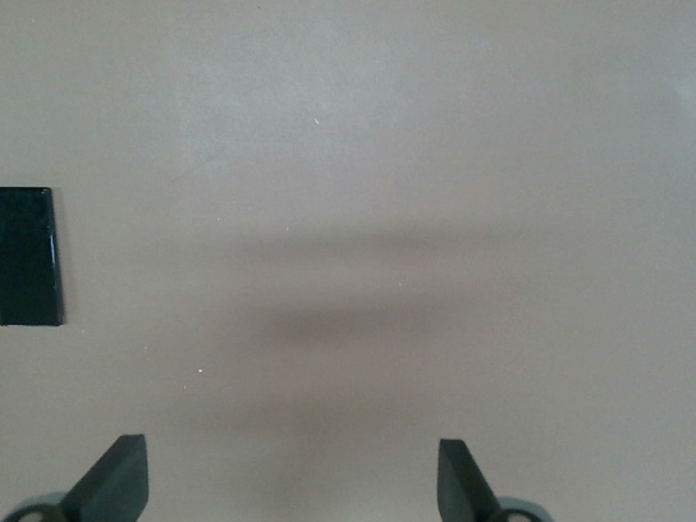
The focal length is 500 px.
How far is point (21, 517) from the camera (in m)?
0.110
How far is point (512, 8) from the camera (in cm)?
51.1
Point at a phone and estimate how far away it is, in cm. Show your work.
Position in the image: (18, 213)
Edges: (15, 187), (29, 324)
Apparent size = √((29 - 15)² + (324 - 187)²) = 138 px
Actual size ≈ 15.7 cm
Distance = focal length · actual size / apparent size = 500 · 15.7 / 138 = 56.9 cm
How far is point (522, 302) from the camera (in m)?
0.575
